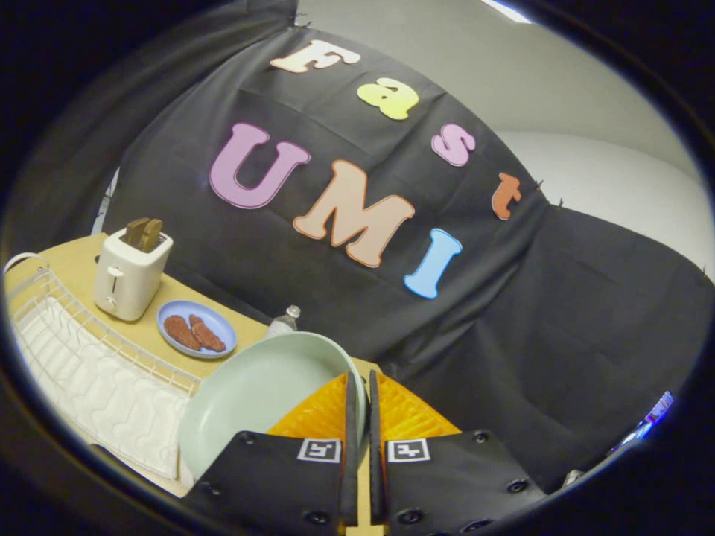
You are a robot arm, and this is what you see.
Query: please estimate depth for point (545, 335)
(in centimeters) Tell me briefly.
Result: From the viewpoint of this photo, point (545, 335) is 84.3 centimeters away.
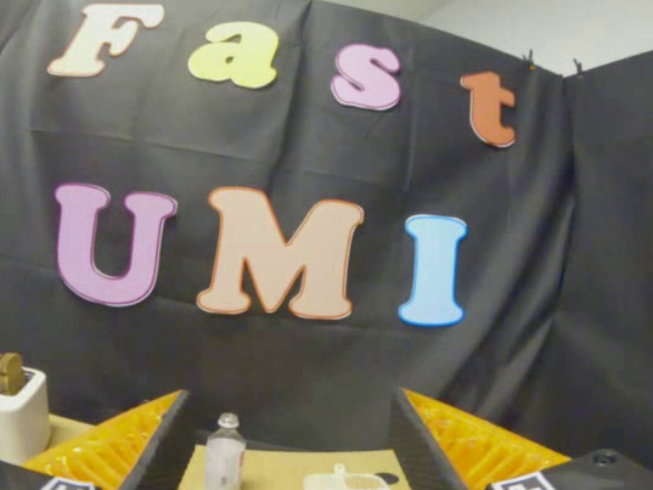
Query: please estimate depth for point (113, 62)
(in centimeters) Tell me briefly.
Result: From the viewpoint of this photo, point (113, 62) is 90.3 centimeters away.
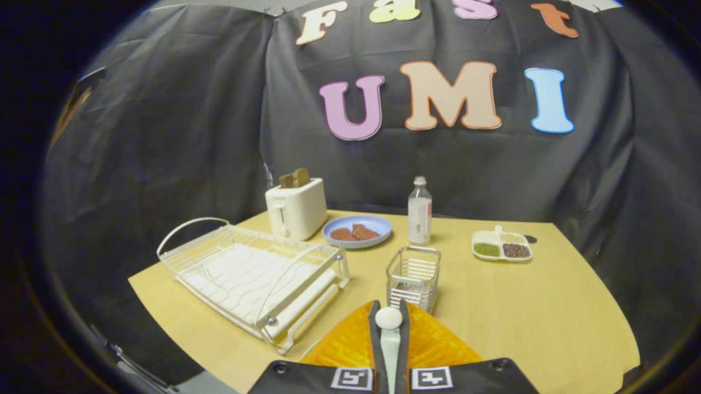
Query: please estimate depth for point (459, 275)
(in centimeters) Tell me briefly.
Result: From the viewpoint of this photo, point (459, 275) is 44.1 centimeters away.
